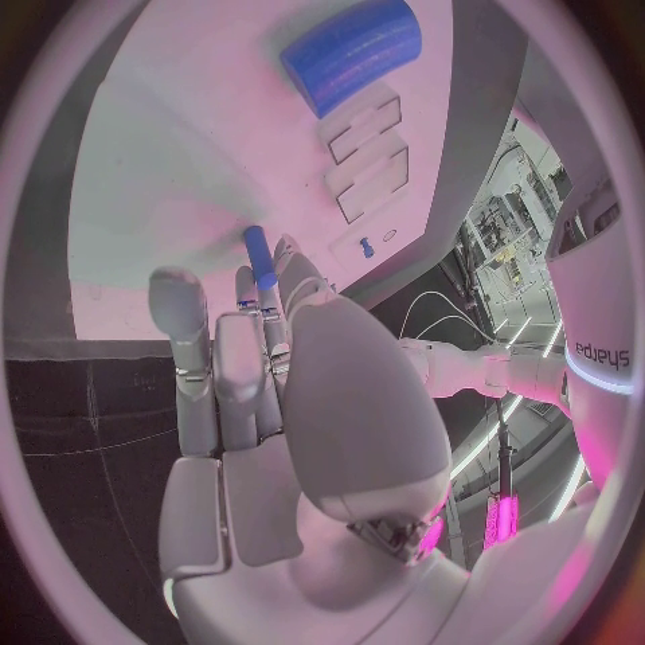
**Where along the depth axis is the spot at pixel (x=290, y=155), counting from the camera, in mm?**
I'd estimate 101 mm.

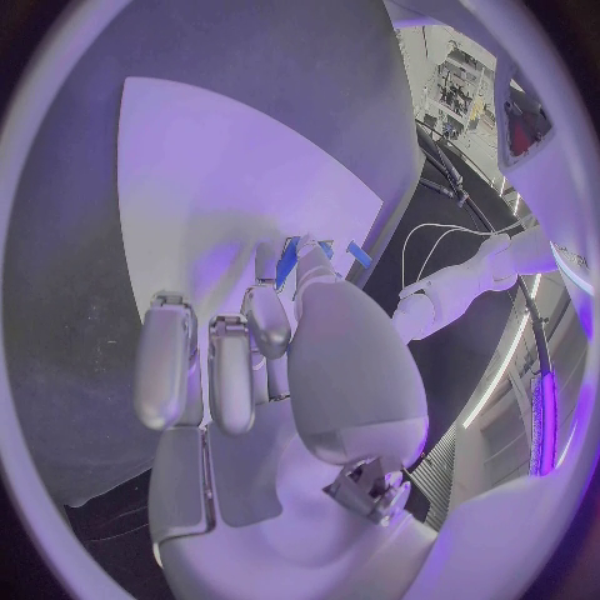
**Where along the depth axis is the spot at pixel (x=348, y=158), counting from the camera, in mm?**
I'd estimate 154 mm.

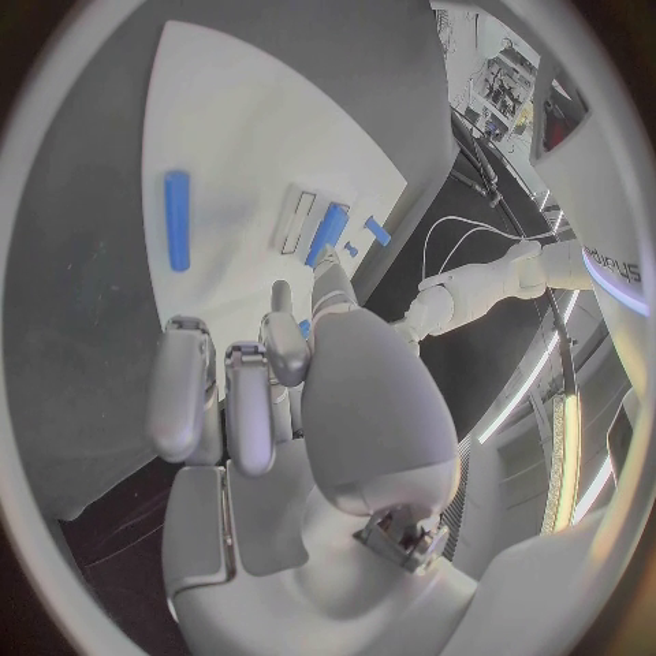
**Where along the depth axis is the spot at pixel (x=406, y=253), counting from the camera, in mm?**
I'd estimate 739 mm.

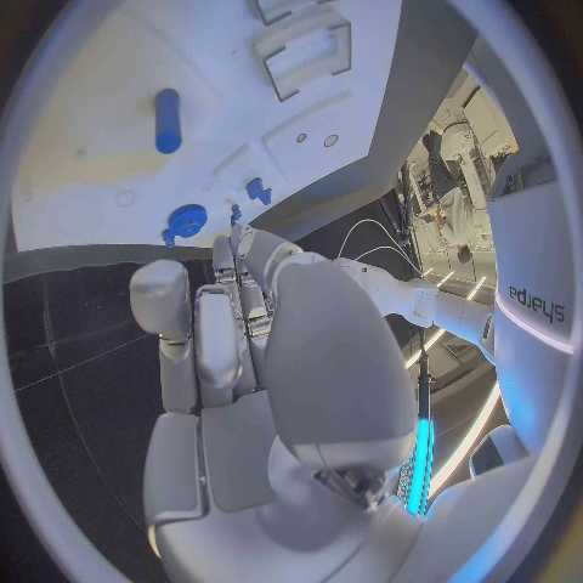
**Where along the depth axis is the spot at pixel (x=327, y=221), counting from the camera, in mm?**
I'd estimate 682 mm.

